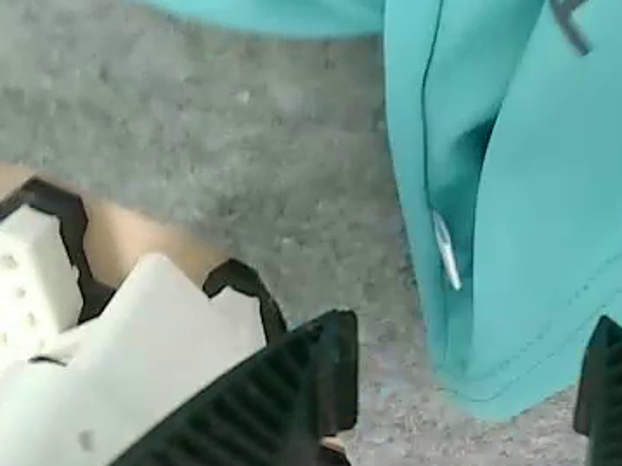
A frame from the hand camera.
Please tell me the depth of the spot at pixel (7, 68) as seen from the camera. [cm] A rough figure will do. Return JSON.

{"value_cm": 20}

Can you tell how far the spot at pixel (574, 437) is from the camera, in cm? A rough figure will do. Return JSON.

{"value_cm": 22}

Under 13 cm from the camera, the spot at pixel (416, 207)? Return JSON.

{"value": false}

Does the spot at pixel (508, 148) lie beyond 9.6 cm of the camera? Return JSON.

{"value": true}

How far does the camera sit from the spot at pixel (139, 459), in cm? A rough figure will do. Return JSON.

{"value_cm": 10}

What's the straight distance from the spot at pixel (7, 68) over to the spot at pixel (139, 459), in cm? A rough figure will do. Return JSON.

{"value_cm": 13}

